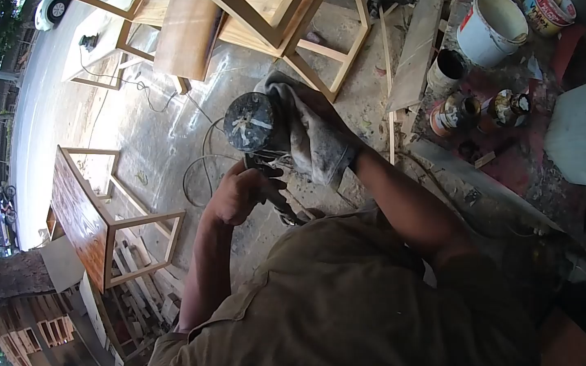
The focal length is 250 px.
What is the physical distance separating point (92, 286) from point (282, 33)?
2401mm

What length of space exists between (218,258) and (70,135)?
3.888 metres

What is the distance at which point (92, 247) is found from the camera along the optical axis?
1.158 meters

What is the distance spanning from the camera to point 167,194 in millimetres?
1810

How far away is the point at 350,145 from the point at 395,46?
1.242m

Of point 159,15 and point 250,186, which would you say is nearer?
point 250,186

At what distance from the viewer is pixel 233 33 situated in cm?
75.9

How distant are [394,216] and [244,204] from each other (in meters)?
0.237

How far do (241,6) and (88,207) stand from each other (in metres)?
1.438

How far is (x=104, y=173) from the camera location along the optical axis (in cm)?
211.5

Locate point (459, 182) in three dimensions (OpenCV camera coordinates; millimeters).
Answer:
(989, 7, 1250)

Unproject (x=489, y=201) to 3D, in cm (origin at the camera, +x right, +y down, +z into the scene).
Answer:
(122.6, 12.7, 121.3)

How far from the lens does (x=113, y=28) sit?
42.36 inches

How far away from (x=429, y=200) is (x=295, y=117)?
0.233 m

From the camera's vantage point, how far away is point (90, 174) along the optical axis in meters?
2.241

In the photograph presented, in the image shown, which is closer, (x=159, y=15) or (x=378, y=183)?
(x=378, y=183)

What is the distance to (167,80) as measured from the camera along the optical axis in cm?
179.7

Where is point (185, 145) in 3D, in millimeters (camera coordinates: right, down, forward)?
(-794, -269, 1716)

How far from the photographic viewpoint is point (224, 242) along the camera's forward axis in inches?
15.76

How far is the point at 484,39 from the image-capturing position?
0.430 meters
